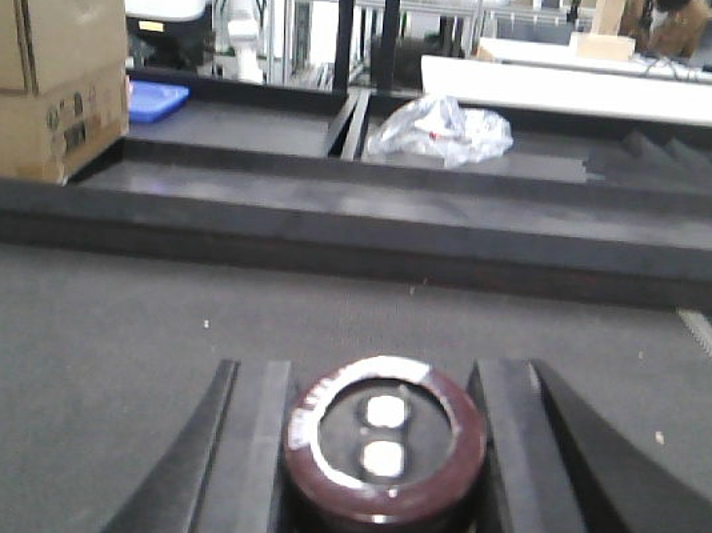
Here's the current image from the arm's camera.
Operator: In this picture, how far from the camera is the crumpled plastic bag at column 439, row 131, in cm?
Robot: approximately 139.3 cm
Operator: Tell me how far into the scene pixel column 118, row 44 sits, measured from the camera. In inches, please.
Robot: approximately 34.5 in
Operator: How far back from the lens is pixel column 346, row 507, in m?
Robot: approximately 0.079 m
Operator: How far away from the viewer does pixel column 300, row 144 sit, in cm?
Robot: approximately 140.5 cm
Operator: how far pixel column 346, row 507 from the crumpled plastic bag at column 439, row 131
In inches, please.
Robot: approximately 53.7 in
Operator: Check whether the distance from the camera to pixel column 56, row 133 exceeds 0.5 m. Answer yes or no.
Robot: yes
